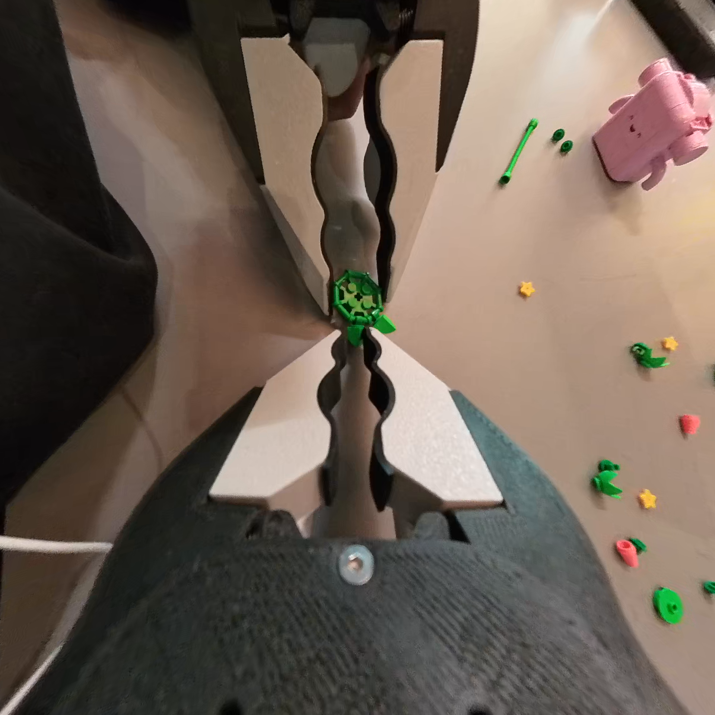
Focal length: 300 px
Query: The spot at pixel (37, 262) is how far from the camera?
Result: About 3.2 inches
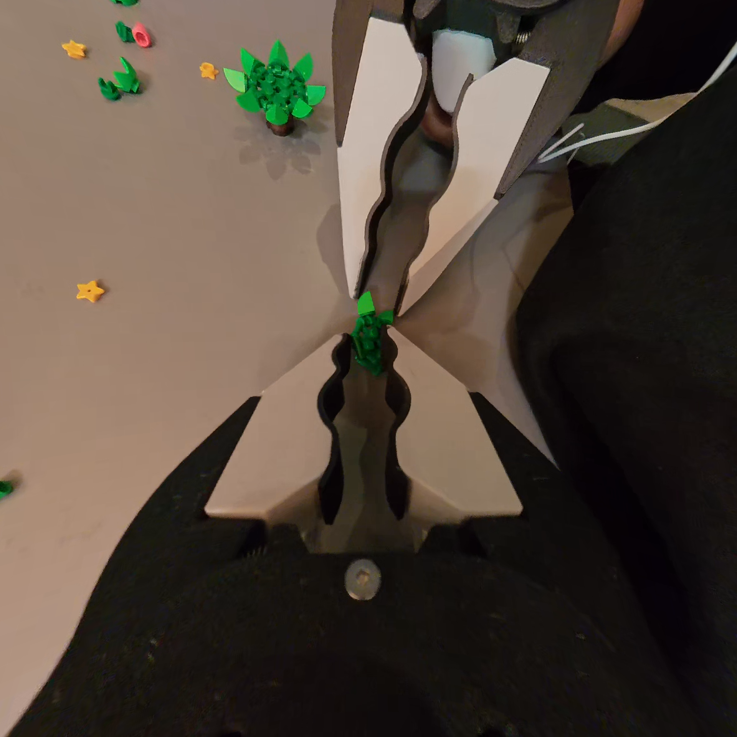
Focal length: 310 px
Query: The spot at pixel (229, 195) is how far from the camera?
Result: About 6.5 inches
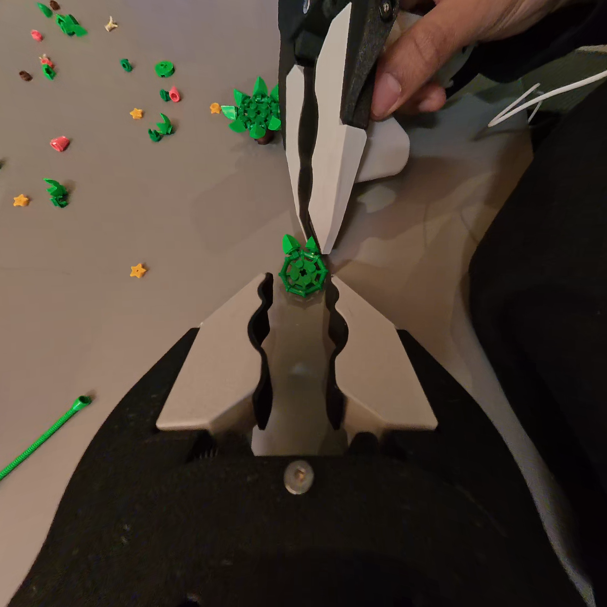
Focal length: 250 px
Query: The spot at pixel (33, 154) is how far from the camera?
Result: About 8.0 inches
